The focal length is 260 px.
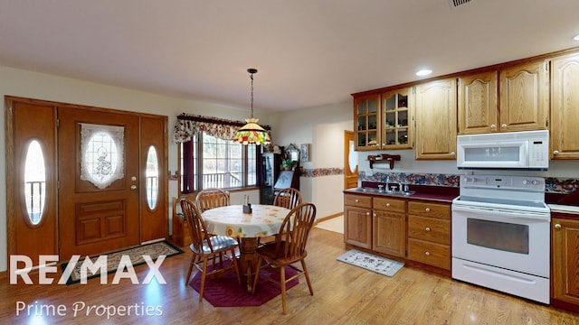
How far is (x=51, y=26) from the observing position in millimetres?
1958

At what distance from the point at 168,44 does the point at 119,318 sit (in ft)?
7.73

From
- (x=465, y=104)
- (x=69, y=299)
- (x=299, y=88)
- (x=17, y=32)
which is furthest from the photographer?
(x=299, y=88)

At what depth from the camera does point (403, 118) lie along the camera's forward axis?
3537 mm

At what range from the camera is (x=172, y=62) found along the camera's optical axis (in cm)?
268

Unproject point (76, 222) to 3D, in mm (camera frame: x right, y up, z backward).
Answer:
(-2738, -773, -3357)

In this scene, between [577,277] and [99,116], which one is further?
[99,116]

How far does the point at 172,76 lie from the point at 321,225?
3.68 m

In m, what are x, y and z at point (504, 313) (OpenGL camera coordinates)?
(1.85, -1.30, -2.25)

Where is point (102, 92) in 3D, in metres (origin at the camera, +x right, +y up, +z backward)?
(-2.52, 0.94, -3.52)

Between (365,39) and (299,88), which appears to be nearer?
(365,39)

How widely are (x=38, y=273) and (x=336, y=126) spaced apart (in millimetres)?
5167

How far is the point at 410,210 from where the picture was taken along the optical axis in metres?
3.16

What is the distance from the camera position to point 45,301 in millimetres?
2424

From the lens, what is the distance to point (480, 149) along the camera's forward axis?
2.88 m

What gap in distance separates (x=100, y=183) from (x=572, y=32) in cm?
521

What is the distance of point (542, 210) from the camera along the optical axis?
234cm

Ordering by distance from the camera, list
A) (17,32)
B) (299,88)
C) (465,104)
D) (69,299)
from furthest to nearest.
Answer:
(299,88) → (465,104) → (69,299) → (17,32)

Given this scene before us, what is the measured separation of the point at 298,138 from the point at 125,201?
122 inches

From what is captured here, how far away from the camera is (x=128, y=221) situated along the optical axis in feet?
12.4

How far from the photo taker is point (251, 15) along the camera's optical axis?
6.00 ft

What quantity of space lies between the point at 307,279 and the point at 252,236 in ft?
2.32

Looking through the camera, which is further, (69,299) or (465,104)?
(465,104)
